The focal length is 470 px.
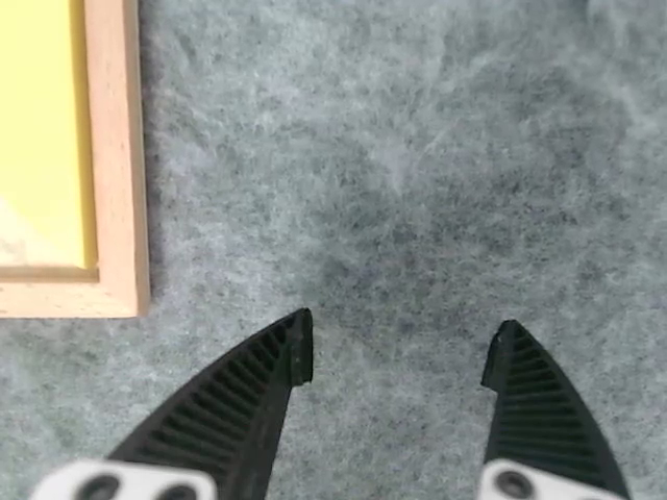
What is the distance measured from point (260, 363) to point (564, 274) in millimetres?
92

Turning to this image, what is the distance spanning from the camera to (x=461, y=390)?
142 millimetres

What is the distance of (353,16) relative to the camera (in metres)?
0.127

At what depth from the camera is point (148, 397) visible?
0.140m

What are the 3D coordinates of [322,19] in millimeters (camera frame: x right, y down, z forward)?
(-6, -62, 127)

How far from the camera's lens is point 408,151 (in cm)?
13.2

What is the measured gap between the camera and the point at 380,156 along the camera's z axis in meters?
0.132

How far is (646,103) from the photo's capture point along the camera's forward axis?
0.432 feet

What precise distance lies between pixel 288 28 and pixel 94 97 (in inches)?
2.12

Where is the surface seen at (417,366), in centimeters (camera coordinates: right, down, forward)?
(2.2, 3.5, 14.1)

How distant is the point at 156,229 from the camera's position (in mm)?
134

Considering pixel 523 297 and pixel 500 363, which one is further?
pixel 523 297

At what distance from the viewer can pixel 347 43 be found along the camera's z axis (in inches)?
5.05

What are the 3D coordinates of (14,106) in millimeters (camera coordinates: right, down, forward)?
(-87, -38, 124)

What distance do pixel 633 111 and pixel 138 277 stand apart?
0.144 m

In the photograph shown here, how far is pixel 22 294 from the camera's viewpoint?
0.405ft

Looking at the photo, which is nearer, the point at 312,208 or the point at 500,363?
the point at 500,363

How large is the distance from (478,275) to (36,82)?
0.431 feet

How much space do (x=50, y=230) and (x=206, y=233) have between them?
0.135 ft
